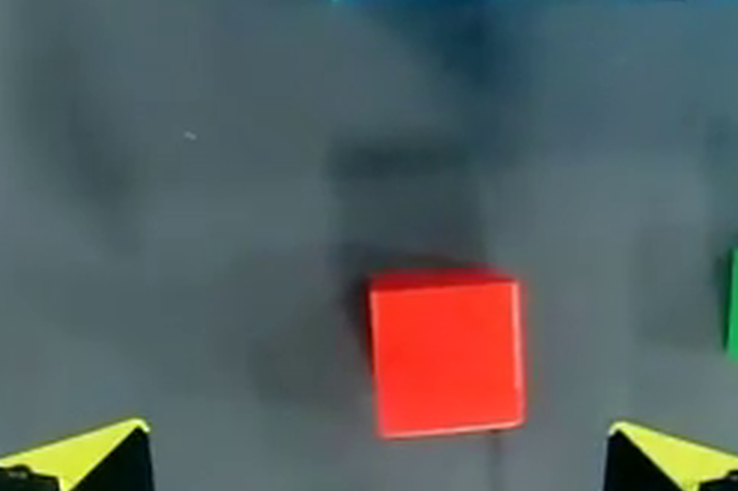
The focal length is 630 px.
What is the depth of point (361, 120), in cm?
14.4
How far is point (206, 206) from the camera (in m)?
0.14
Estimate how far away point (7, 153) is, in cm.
14.3
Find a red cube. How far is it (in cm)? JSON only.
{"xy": [444, 325], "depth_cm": 11.7}
